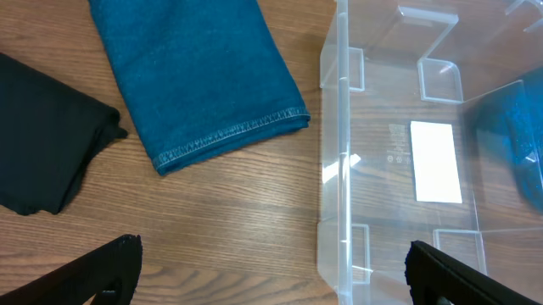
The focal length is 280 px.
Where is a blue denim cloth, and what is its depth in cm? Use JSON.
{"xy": [209, 92], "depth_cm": 34.5}
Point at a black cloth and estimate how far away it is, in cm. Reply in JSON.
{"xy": [59, 126], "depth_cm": 32.2}
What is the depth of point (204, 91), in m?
0.345
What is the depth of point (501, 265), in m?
0.386
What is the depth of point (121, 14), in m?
0.359
